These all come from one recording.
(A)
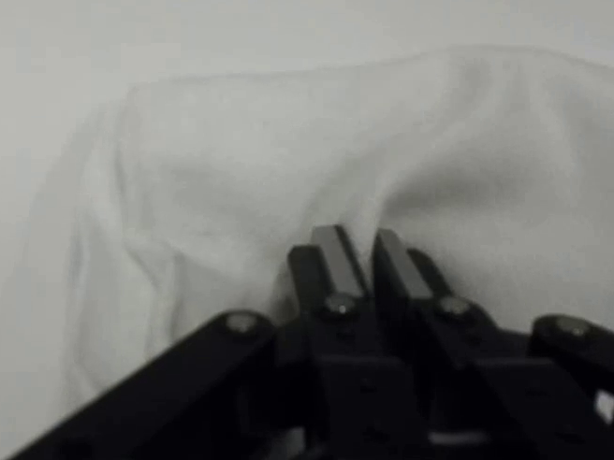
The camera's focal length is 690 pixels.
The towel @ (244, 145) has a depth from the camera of 6.9 in.
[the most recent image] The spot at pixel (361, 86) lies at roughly 7.0 in from the camera.
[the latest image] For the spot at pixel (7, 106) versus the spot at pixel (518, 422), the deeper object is the spot at pixel (7, 106).
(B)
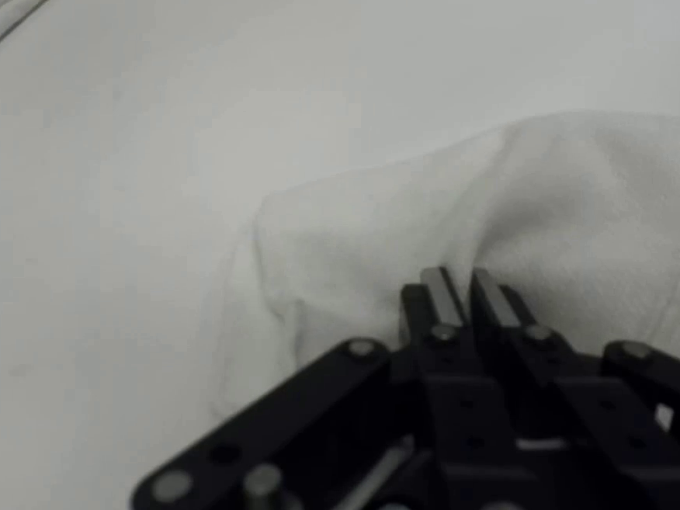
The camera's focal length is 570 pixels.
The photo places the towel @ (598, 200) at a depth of 6.5 in.
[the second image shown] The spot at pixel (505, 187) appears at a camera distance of 6.7 in.
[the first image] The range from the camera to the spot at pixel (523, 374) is 4.2 in.
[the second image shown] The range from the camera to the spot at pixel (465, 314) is 6.2 in.
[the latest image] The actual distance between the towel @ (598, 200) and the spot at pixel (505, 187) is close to 1.0 in.
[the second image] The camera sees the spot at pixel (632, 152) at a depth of 6.5 in.
